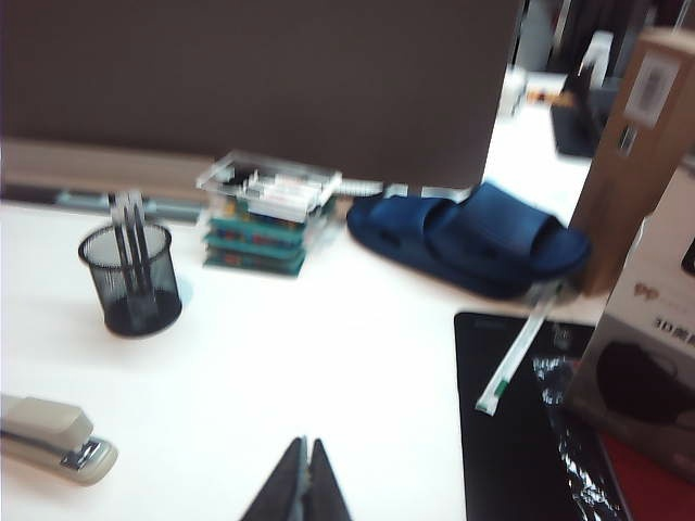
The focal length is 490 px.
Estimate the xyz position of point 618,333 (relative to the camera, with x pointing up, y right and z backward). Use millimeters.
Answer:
(-61, 216, -406)

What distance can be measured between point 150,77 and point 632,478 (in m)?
0.780

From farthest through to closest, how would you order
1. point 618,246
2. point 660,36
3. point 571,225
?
point 571,225 > point 618,246 > point 660,36

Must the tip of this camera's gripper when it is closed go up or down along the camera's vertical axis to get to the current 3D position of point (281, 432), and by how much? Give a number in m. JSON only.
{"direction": "down", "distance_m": 0.123}

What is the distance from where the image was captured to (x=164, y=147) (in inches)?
31.92

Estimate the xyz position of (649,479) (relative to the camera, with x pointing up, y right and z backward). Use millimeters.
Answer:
(-189, 254, -424)

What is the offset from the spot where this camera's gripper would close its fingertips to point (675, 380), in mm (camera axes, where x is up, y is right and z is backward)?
(-58, 261, -292)

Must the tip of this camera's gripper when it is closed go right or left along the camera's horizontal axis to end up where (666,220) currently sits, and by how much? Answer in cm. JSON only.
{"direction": "right", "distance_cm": 23.1}

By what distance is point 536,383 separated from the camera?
508 mm

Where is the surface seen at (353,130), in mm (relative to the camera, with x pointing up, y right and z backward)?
(194, 0, -749)

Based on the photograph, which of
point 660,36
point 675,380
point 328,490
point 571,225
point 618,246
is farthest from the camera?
point 571,225

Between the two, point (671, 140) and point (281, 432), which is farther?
point (671, 140)

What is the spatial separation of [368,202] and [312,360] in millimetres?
293

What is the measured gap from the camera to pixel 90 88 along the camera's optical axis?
767 mm

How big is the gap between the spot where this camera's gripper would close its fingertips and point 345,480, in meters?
0.360

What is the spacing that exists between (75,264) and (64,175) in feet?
0.848

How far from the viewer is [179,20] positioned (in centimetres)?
68.7

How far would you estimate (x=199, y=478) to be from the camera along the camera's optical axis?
41.9 centimetres

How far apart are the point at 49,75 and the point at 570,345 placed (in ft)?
2.731

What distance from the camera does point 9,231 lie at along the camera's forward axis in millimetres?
702

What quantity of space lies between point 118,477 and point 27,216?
49.4 centimetres

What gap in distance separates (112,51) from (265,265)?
0.399 meters

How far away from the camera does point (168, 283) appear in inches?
21.66

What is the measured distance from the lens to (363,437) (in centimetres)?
45.5

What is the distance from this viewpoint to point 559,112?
1126 millimetres

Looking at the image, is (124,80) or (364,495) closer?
(364,495)

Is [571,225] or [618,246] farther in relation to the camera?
[571,225]
